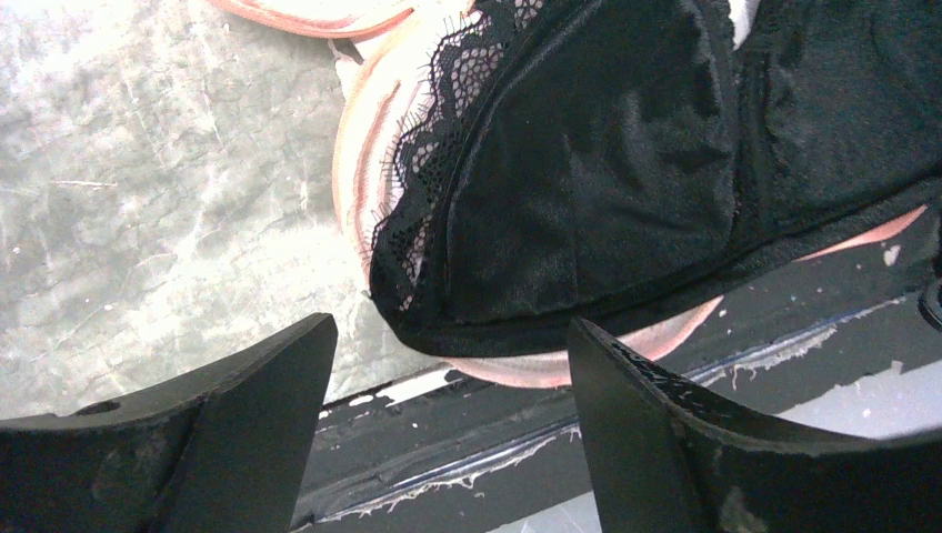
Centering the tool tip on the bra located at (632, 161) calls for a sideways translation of 2.7 inches right.
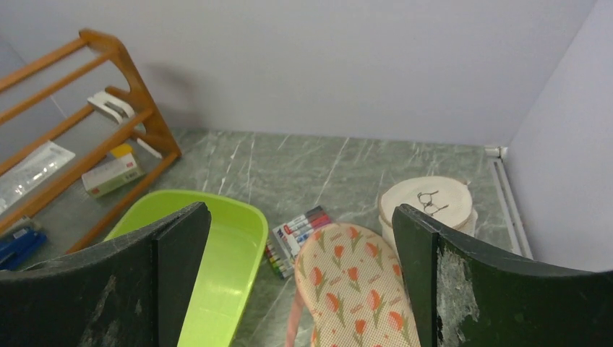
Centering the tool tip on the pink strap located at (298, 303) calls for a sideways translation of 0.7 inches left.
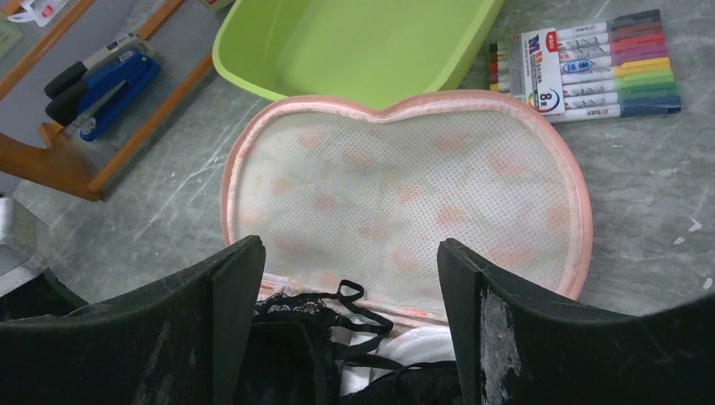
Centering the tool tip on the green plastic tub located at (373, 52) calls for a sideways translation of 0.6 inches right.
